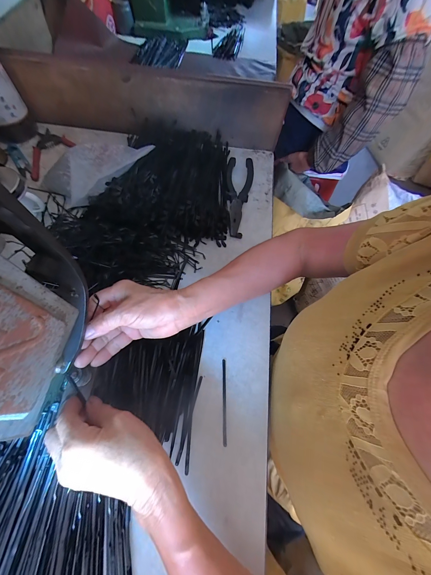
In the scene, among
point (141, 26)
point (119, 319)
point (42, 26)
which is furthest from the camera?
point (141, 26)

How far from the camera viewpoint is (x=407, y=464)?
15.0cm

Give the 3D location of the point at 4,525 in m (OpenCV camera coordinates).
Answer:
(-0.204, 0.230, 0.229)

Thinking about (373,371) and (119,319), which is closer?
(373,371)

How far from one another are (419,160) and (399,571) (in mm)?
1902

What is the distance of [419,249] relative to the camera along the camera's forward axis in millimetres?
188

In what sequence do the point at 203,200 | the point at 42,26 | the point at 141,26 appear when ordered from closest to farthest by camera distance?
the point at 203,200 < the point at 42,26 < the point at 141,26

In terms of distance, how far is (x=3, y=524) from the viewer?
23.0 centimetres

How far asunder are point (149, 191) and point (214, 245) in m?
0.13

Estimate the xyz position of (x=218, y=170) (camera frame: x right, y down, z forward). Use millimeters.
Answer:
(5, -232, 471)

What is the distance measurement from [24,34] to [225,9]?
0.59m

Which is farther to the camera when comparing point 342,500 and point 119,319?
point 119,319

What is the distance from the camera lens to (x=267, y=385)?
31.4 cm

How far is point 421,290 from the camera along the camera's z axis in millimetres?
177

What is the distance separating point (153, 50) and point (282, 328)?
0.81 meters

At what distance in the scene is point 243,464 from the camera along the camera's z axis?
0.27 meters

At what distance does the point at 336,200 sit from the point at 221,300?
5.545ft

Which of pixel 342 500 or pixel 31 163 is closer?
pixel 342 500

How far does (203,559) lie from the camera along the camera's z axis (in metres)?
0.17

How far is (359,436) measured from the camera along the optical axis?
0.18 metres

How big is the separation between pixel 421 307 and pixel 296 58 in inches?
58.55

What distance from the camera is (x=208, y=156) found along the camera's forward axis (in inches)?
19.03

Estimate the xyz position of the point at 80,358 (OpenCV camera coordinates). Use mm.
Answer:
(-143, 75, 252)
